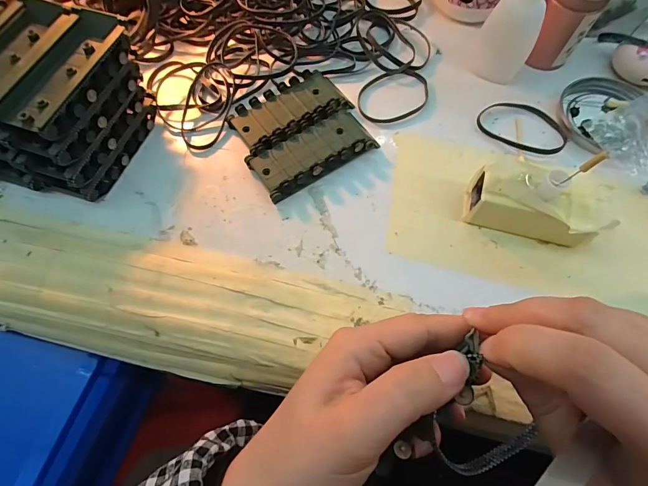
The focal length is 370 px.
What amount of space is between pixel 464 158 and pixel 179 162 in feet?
0.733

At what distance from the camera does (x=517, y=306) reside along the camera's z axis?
154 mm

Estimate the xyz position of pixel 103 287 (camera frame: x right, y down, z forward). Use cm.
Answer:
(-14.1, 2.8, 23.6)

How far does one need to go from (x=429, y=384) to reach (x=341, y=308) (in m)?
0.104

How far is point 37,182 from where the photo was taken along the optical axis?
0.263 meters

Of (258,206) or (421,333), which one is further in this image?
(258,206)

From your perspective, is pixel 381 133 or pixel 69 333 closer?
pixel 69 333

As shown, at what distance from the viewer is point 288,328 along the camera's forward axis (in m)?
0.231

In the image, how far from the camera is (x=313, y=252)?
25.7cm

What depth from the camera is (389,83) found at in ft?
1.063

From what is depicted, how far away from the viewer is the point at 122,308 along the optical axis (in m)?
0.233

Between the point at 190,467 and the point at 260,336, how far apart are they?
77mm

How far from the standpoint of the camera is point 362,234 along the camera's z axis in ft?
0.863

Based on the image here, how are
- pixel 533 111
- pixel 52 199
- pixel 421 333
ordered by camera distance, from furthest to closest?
pixel 533 111 > pixel 52 199 > pixel 421 333

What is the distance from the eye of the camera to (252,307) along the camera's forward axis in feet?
0.762

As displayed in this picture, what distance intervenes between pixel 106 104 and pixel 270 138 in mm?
112

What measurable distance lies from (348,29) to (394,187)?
0.175 m

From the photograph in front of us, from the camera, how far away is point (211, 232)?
0.863 ft

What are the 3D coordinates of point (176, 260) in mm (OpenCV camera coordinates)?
(-99, 12, 247)

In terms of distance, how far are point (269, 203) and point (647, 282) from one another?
10.51 inches

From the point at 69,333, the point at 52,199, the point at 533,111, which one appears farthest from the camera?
the point at 533,111

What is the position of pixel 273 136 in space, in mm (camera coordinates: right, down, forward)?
(-39, -81, 280)
